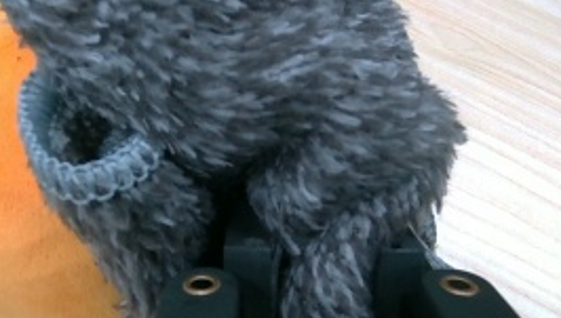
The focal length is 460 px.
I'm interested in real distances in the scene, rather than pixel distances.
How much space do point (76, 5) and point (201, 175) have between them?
33 millimetres

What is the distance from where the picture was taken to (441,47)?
26.2 cm

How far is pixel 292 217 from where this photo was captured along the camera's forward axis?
7.7cm

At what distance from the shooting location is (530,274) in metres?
0.21

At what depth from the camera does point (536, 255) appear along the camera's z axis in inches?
8.34

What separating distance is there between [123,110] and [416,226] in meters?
0.06

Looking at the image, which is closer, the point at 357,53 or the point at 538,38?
the point at 357,53

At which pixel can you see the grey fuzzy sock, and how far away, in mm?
(241, 78), 71 mm

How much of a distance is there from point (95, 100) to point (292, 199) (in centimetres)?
3.5

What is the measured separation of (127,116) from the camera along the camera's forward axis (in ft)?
0.24

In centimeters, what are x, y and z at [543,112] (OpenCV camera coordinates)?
(13.9, -2.4, 24.9)

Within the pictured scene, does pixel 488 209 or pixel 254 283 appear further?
pixel 488 209

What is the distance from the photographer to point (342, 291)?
76 mm

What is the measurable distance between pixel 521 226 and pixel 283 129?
186 millimetres

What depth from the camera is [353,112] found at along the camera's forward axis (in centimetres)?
7.4

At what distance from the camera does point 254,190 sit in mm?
80

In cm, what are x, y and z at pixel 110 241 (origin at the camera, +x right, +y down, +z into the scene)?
(-2.9, 1.4, 7.7)

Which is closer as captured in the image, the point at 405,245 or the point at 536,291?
the point at 405,245
